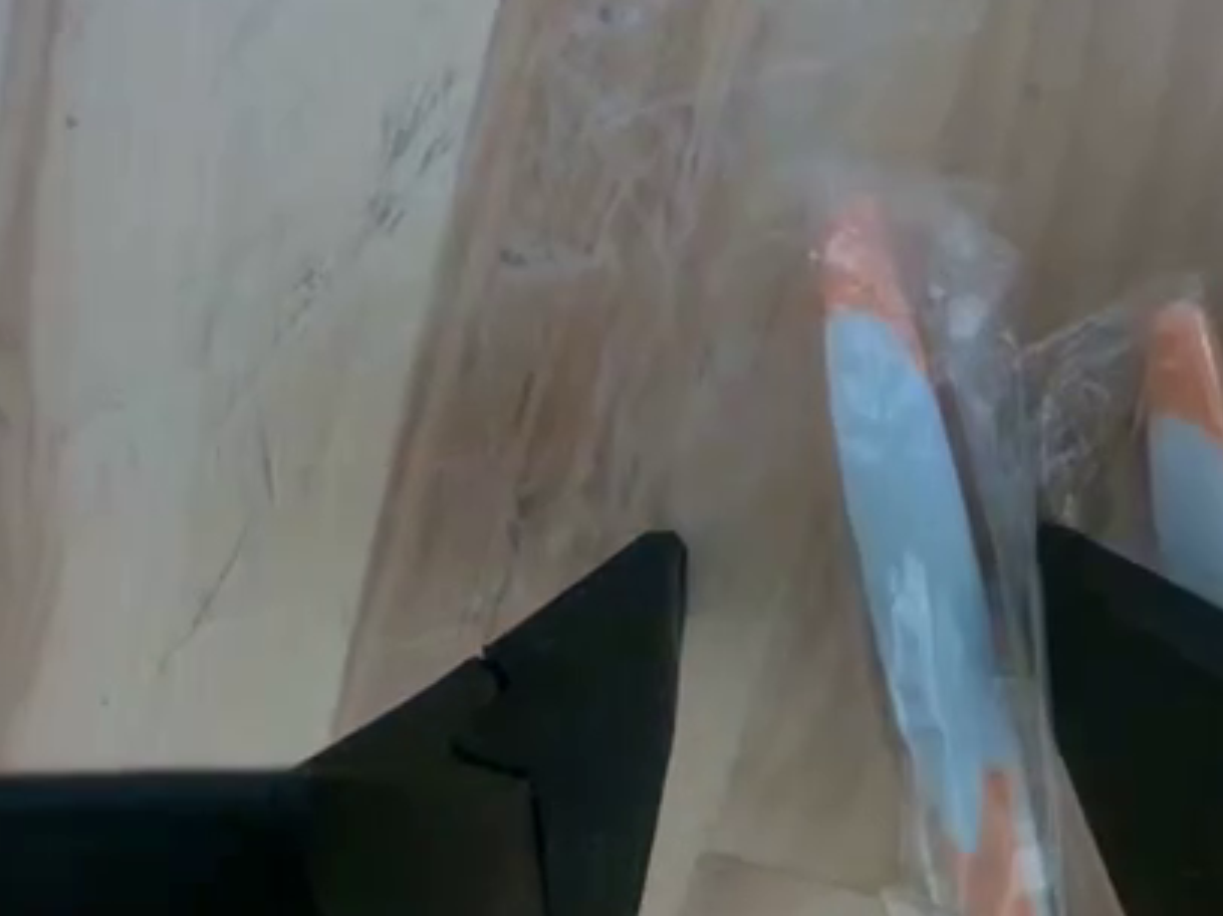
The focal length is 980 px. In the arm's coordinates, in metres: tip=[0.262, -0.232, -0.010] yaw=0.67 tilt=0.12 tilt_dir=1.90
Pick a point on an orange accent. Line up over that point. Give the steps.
Orange accent: pixel (1191, 393)
Spot straight below the gripper: (844, 560)
Offset right in the picture ≈ 0.037 m
Offset up in the picture ≈ 0.019 m
Picture right, in the arm's axes = (cos(yaw), sin(yaw)) = (cos(0.67), sin(0.67)) = (0.784, 0.621)
Picture up, in the arm's axes = (-sin(yaw), cos(yaw)) = (-0.621, 0.784)
Move = offset right × picture right + offset up × picture up = 0.037 × (0.784, 0.621) + 0.019 × (-0.621, 0.784) = (0.017, 0.038) m
Goal = tip + move = (0.262, -0.232) + (0.017, 0.038) = (0.279, -0.194) m
Length of the move = √(0.017² + 0.038²) = 0.042 m
Lined up to begin with (within 0.02 m)? 0.042 ≥ 0.02, so no
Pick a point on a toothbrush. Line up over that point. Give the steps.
Toothbrush: pixel (923, 589)
Spot straight below the gripper: (844, 560)
Offset right in the picture ≈ 0.009 m
Offset up in the picture ≈ -0.002 m
Picture right, in the arm's axes = (cos(yaw), sin(yaw)) = (cos(0.67), sin(0.67)) = (0.784, 0.621)
Picture up, in the arm's axes = (-sin(yaw), cos(yaw)) = (-0.621, 0.784)
Move = offset right × picture right + offset up × picture up = 0.009 × (0.784, 0.621) + (-0.002) × (-0.621, 0.784) = (0.008, 0.004) m
Goal = tip + move = (0.262, -0.232) + (0.008, 0.004) = (0.270, -0.228) m
Length of the move = √(0.008² + 0.004²) = 0.009 m
Lined up to begin with (within 0.02 m)? 0.009 < 0.02, so yes
